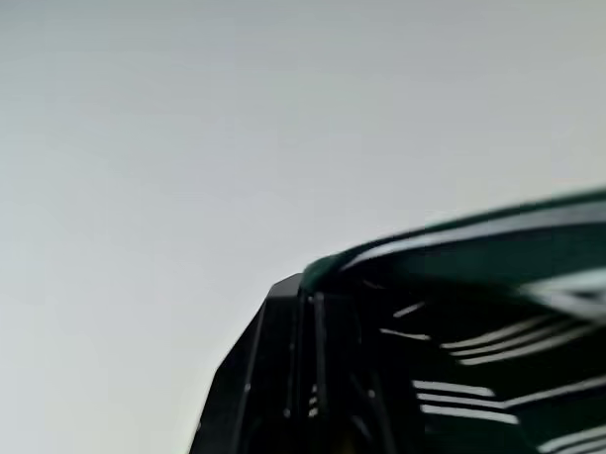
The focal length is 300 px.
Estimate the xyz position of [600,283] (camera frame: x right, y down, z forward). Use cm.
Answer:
(17.9, 3.4, 17.7)

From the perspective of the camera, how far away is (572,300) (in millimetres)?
175

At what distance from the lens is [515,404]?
0.551 feet

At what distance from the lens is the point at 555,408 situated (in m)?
0.17

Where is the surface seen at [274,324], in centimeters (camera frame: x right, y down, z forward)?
(-0.7, 2.3, 6.9)

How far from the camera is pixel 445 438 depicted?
6.23 inches

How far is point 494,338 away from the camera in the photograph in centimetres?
17.5

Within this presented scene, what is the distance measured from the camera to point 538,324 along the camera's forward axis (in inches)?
6.88

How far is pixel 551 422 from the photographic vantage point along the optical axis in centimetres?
16.4

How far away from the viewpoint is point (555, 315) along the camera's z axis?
174 mm

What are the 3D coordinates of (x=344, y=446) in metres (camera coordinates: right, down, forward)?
(0.007, 0.038, 0.050)

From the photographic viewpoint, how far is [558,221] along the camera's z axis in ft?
0.63
